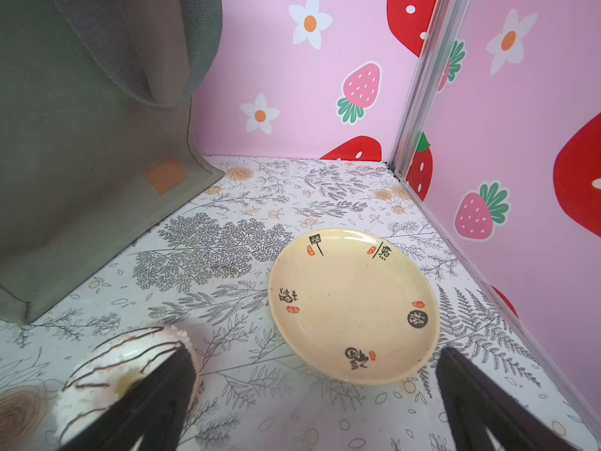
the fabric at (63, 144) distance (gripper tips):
24.3 cm
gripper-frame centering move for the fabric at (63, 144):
left by 19.6 cm and up by 5.0 cm
